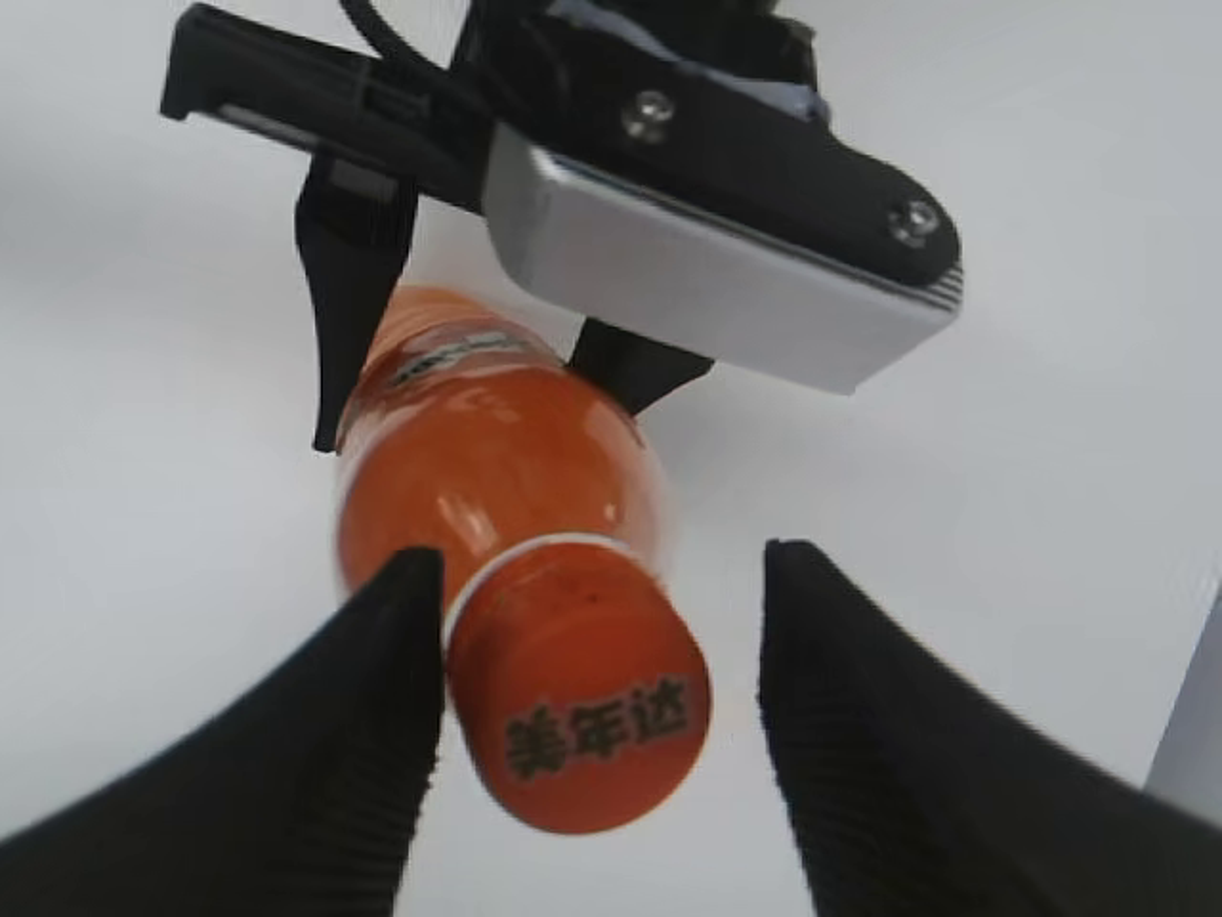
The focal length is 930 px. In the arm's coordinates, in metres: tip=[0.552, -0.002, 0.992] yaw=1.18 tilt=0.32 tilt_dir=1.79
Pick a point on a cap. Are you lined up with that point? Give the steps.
Cap: at (579, 677)
Spot straight below the gripper: (606, 619)
Offset right in the image ≈ -0.008 m
Offset up in the image ≈ 0.001 m
Image right, in the arm's axes = (cos(yaw), sin(yaw)) = (cos(1.18), sin(1.18)) = (0.381, 0.925)
Image up, in the arm's axes = (-sin(yaw), cos(yaw)) = (-0.925, 0.381)
Move = offset right × image right + offset up × image up = -0.008 × (0.381, 0.925) + 0.001 × (-0.925, 0.381) = (-0.004, -0.007) m
Goal = tip + move = (0.552, -0.002) + (-0.004, -0.007) = (0.548, -0.009) m
Length of the move = √((-0.004)² + (-0.007)²) = 0.008 m
Lined up (within 0.02 m)? 0.008 < 0.02, so yes
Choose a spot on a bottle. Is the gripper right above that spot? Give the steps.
Bottle: at (482, 453)
Spot straight below the gripper: (606, 619)
Offset right in the image ≈ -0.011 m
Offset up in the image ≈ 0.013 m
Image right, in the arm's axes = (cos(yaw), sin(yaw)) = (cos(1.18), sin(1.18)) = (0.381, 0.925)
Image up, in the arm's axes = (-sin(yaw), cos(yaw)) = (-0.925, 0.381)
Move = offset right × image right + offset up × image up = -0.011 × (0.381, 0.925) + 0.013 × (-0.925, 0.381) = (-0.016, -0.005) m
Goal = tip + move = (0.552, -0.002) + (-0.016, -0.005) = (0.536, -0.007) m
Length of the move = √((-0.016)² + (-0.005)²) = 0.017 m
Lined up (within 0.02 m)? 0.017 < 0.02, so yes
